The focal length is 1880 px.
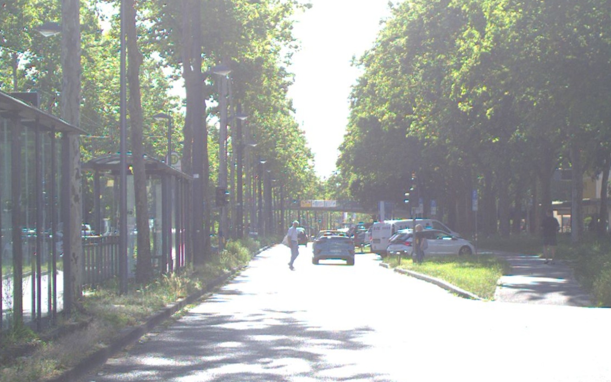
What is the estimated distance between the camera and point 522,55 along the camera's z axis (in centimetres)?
5555

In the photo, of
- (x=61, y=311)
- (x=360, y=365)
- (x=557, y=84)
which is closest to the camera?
(x=360, y=365)

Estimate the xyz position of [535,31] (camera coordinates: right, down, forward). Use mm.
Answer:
(6305, -4350, 51624)

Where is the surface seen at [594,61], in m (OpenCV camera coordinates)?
(8.94, -3.96, 58.19)

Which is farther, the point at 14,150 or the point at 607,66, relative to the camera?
the point at 607,66

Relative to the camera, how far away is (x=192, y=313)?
103 feet

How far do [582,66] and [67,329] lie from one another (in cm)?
3570

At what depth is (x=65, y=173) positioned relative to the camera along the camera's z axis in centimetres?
2201

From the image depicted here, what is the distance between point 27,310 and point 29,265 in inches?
17.8

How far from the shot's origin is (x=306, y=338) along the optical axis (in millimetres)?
25204

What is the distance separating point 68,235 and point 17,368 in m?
5.74

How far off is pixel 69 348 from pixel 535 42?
3449cm

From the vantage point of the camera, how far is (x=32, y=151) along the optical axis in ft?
63.6

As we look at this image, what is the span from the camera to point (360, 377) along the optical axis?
18566 mm

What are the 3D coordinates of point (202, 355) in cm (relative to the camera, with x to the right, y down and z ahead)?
(-119, 189, 2170)

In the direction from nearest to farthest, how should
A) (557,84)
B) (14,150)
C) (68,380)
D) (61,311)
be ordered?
(68,380), (14,150), (61,311), (557,84)

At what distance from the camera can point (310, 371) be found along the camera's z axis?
19.3 m

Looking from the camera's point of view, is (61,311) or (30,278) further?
(61,311)

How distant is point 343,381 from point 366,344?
224 inches

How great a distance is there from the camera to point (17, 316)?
18016mm

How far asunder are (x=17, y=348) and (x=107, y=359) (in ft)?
4.62

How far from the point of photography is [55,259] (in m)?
20.8

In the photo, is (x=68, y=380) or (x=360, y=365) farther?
(x=360, y=365)
